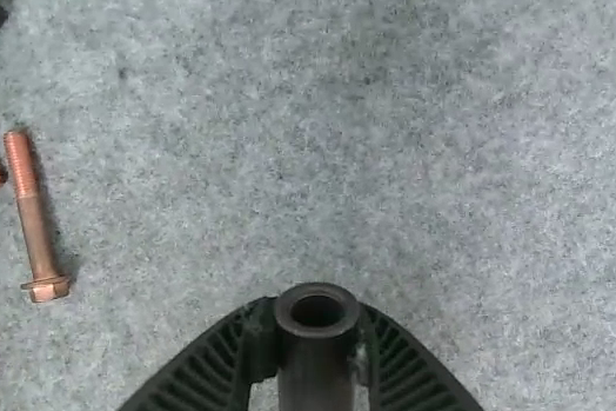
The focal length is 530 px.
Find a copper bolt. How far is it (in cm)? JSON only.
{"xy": [46, 286], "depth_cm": 23.1}
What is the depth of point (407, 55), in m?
0.24
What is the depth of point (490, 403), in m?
0.25
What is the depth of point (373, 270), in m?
0.25
